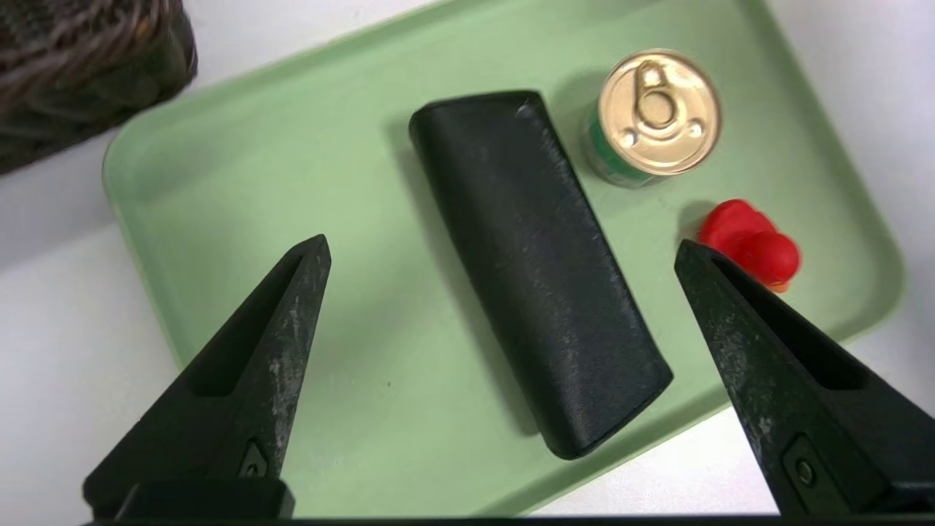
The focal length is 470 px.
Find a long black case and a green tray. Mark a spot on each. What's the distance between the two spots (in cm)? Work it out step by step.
Long black case: at (535, 264), depth ~ 22.2 cm
Green tray: at (350, 408), depth ~ 24.3 cm
Gap in the image plane ~ 11.9 cm
Depth gap = 24.3 - 22.2 = 2.1 cm
Straight-line distance = sqrt(gap in the image plane**2 + depth gap**2) = sqrt(11.9**2 + 2.1**2) = 12.1 cm
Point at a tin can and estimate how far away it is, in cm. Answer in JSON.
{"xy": [657, 117], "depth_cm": 23.9}
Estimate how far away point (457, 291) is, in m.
0.26
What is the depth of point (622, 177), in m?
0.25
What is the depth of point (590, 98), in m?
0.27
